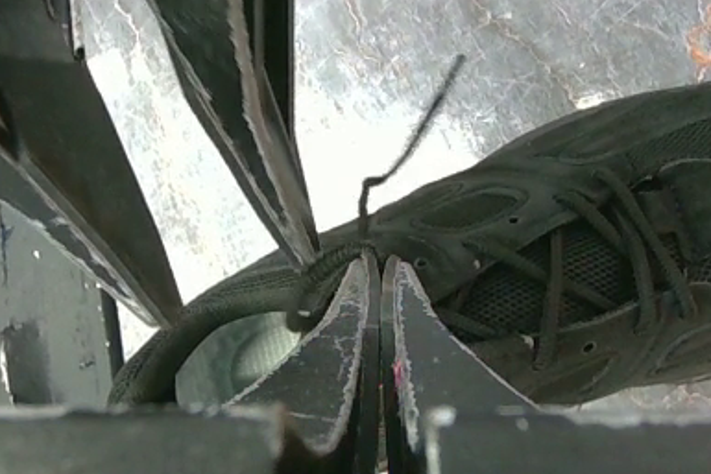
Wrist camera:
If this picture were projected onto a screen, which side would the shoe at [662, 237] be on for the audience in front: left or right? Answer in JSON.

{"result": "right"}

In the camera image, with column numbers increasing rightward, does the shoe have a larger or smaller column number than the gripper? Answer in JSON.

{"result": "larger"}

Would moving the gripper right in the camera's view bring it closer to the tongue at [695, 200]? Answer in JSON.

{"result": "yes"}

